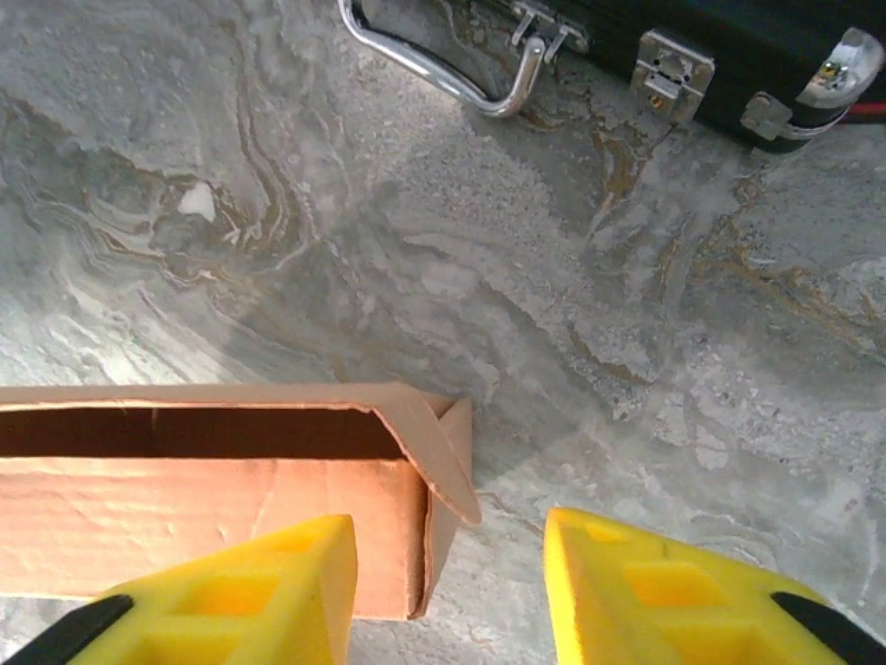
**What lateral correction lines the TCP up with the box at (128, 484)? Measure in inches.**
3.2 inches left, more or less.

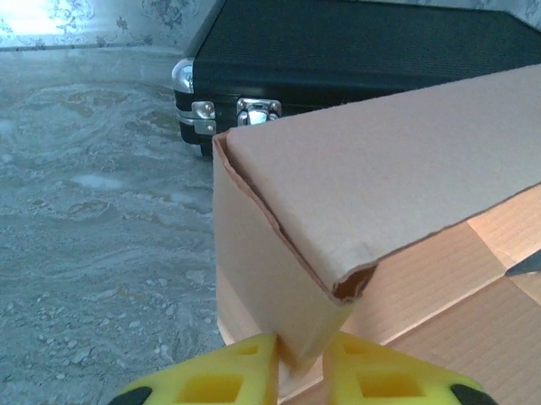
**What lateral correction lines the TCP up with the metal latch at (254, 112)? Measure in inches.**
1.0 inches left, more or less.

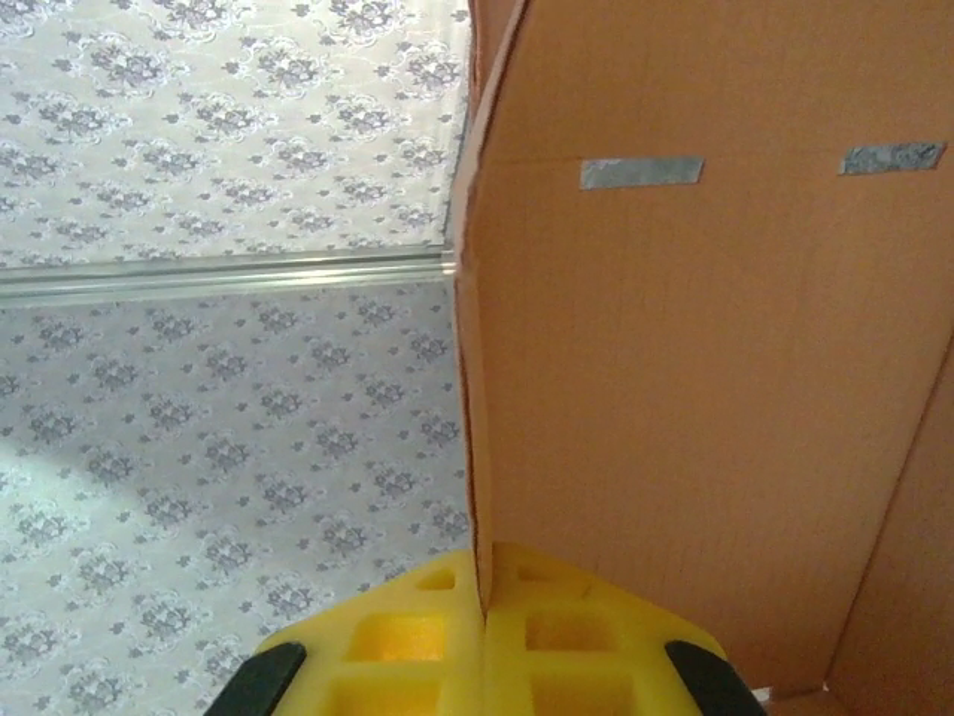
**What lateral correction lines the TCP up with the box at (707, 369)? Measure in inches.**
1.7 inches right, more or less.

